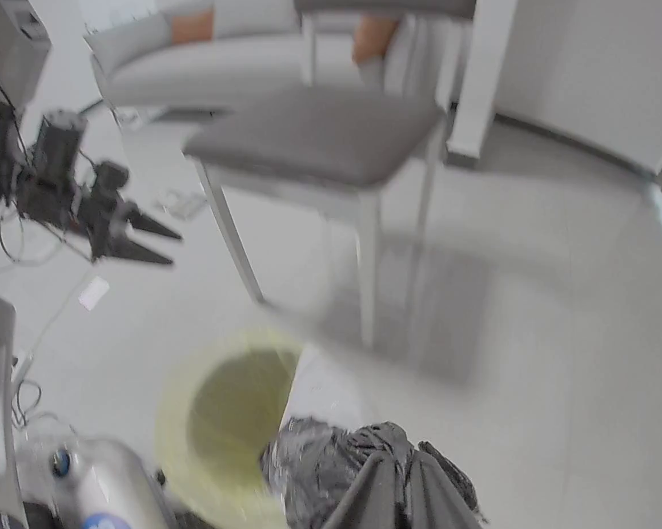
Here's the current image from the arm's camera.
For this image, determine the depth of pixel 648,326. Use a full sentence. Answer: Pixel 648,326 has a depth from the camera of 22.8 inches.
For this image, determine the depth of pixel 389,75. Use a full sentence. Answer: Pixel 389,75 has a depth from the camera of 40.1 inches.
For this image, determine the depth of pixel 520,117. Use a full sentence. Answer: Pixel 520,117 has a depth from the camera of 57.2 inches.
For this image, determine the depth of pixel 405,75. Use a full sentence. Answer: Pixel 405,75 has a depth from the camera of 38.6 inches.
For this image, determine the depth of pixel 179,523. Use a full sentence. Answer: Pixel 179,523 has a depth from the camera of 13.6 inches.
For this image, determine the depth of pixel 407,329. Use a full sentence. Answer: Pixel 407,329 has a depth from the camera of 27.2 inches.
